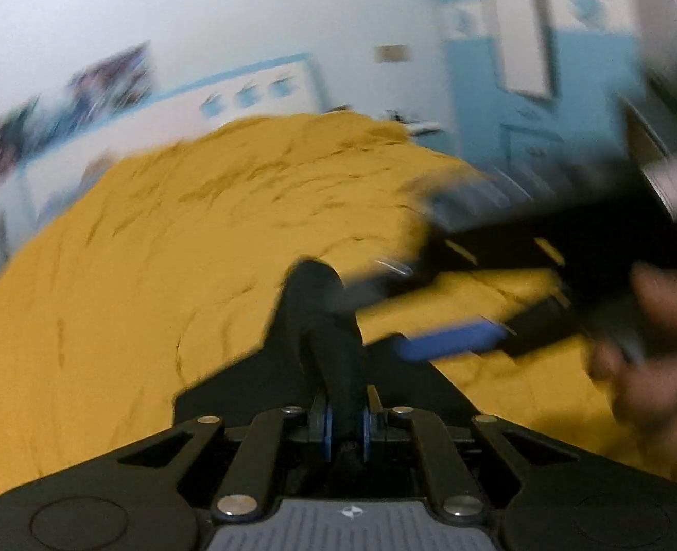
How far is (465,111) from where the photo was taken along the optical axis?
214.5 centimetres

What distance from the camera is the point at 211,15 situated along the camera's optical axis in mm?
1568

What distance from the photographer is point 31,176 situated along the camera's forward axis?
1.513 metres

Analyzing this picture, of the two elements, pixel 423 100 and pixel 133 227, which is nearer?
pixel 133 227

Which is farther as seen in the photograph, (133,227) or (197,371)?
(133,227)

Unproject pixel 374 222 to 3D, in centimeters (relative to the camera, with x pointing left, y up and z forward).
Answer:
(-6.3, 9.5, 69.1)

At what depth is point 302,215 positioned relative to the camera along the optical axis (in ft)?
2.619

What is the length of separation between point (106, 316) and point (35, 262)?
0.639 metres

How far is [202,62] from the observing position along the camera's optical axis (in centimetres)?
165.6

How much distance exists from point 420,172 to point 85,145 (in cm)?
167.0

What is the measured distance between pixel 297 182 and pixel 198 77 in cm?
113.9

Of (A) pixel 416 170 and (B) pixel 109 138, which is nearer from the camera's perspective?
(A) pixel 416 170

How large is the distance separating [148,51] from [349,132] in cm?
118.6

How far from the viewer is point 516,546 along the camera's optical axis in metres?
0.046

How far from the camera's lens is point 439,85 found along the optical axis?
2.110m

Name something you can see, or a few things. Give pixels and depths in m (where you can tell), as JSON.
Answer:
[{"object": "black pants", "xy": [320, 319]}, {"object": "white headboard", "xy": [246, 92], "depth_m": 1.737}, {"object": "yellow bedspread", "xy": [143, 293], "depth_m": 0.663}]

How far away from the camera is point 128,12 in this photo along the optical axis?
1407 mm

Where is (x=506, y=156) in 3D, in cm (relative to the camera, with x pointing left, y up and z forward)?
(-93.7, 68.8, 197.5)
